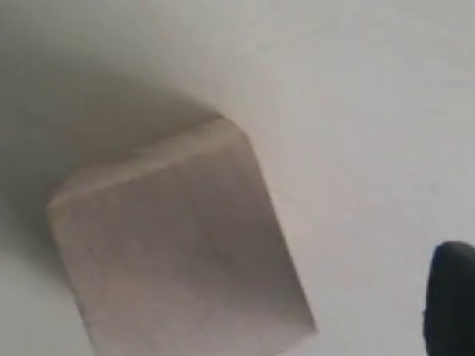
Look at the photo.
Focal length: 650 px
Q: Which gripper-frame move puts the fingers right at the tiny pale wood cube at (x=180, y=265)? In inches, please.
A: Approximately 0.1 inches to the left, 0.3 inches up and 0.0 inches back.
